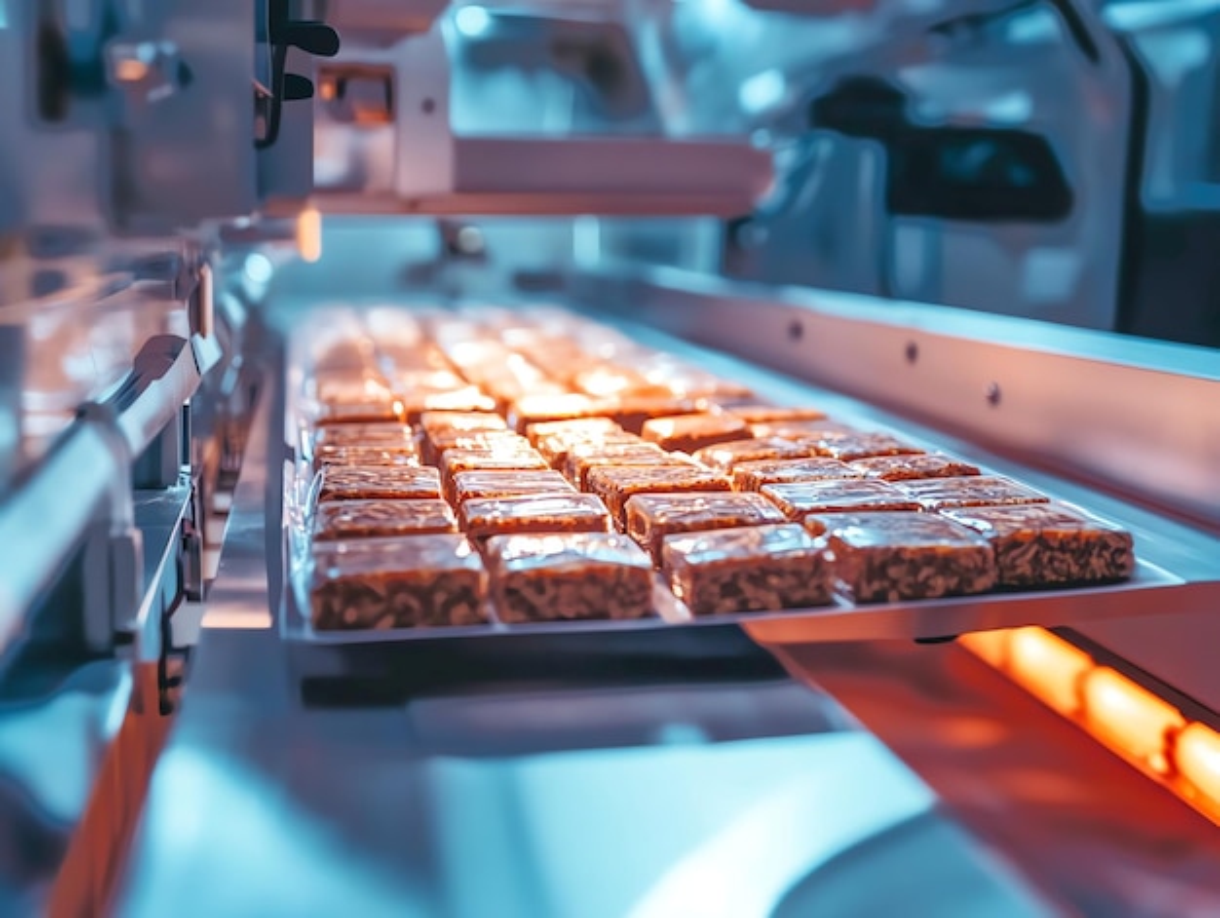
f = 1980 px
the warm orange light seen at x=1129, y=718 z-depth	49 centimetres
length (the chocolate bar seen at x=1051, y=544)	4 centimetres
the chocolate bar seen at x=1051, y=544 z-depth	44 centimetres
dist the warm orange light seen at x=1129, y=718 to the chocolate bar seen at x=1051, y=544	7 centimetres
